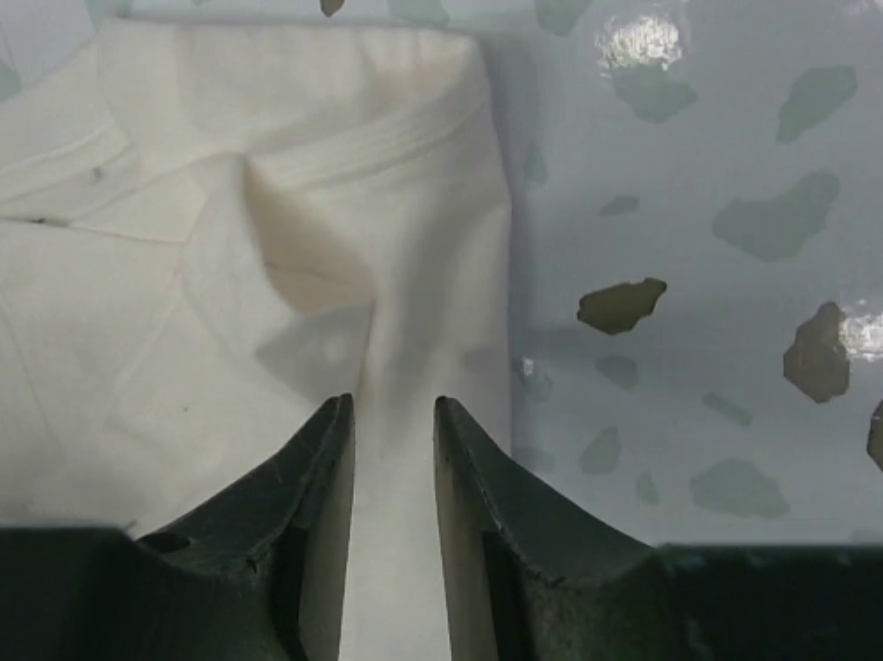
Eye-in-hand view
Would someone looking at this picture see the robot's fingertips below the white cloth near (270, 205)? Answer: Yes.
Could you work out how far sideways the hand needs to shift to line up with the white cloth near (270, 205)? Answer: Left by 1.2in.
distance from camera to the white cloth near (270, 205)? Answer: Around 6.7in.
